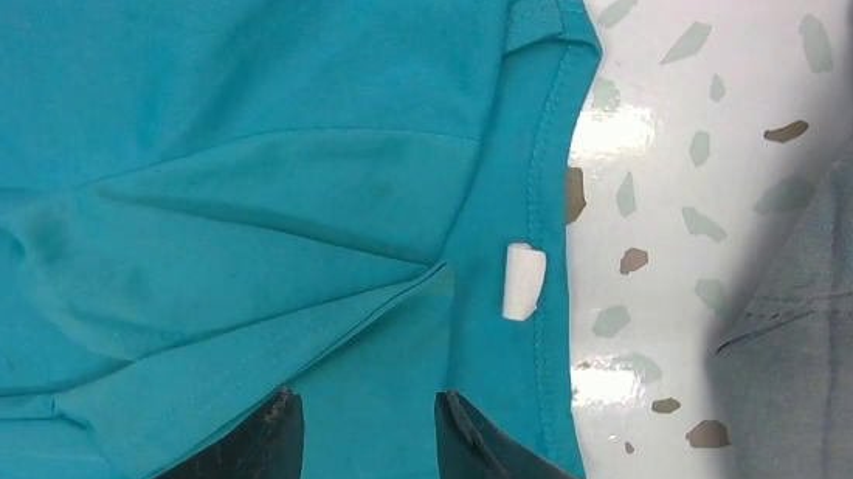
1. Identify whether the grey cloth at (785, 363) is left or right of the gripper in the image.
For the grey cloth, it's right.
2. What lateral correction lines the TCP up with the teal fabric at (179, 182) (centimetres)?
Close to 6.9 centimetres to the left.
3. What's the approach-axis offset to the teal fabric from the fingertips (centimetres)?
10.2 centimetres in the pointing direction.
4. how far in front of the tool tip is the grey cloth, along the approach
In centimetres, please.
Approximately 3.6 centimetres.
